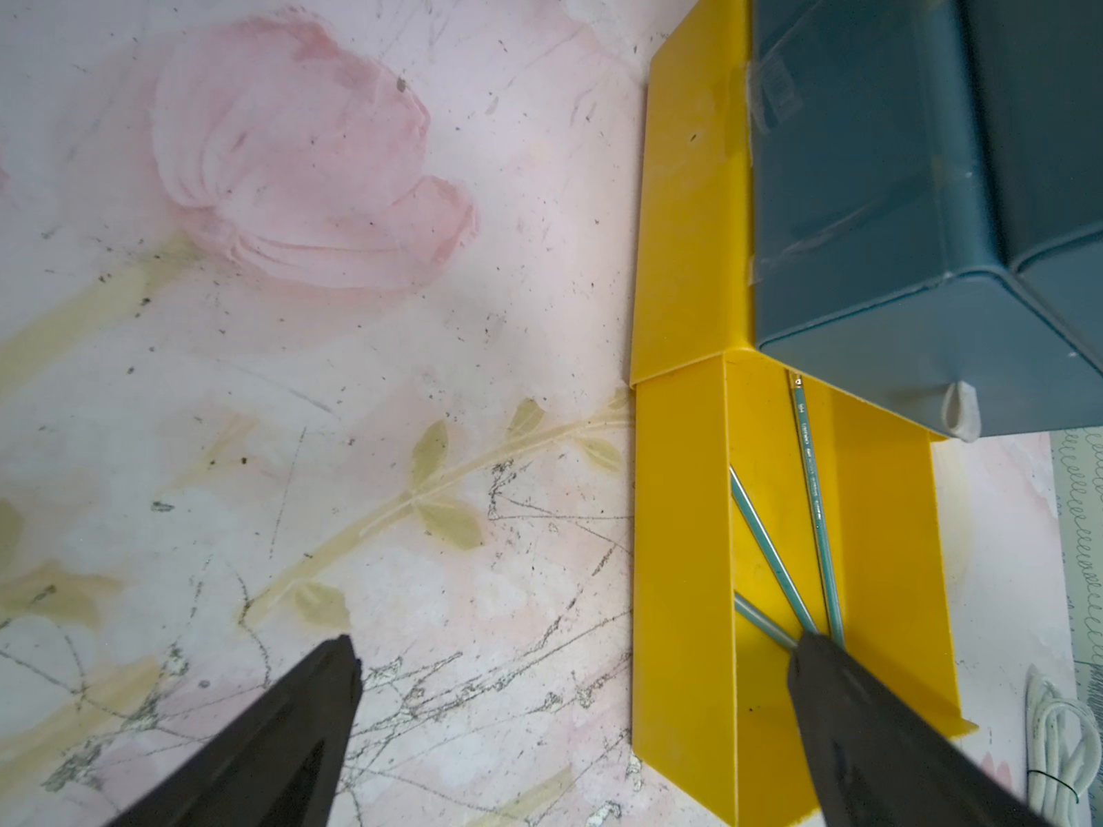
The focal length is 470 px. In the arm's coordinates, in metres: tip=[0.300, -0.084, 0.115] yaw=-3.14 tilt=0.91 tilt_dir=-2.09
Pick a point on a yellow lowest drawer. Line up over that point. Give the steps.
Yellow lowest drawer: pixel (715, 719)
Spot straight below the gripper: (434, 613)
Gap right in the picture ≈ 0.093 m
Gap up in the picture ≈ -0.035 m
Picture right, in the arm's axes = (cos(yaw), sin(yaw)) = (cos(-3.14), sin(-3.14)) = (-1.000, -0.002)
Picture up, in the arm's axes = (-sin(yaw), cos(yaw)) = (0.002, -1.000)
Move = gap right × picture right + gap up × picture up = 0.093 × (-1.000, -0.002) + (-0.035) × (0.002, -1.000) = (-0.093, 0.035) m
New position = tip + move = (0.300, -0.084) + (-0.093, 0.035) = (0.207, -0.049) m
Distance to move = √((-0.093)² + 0.035²) = 0.099 m
Lined up already (within 0.02 m)? 0.099 ≥ 0.02, so no
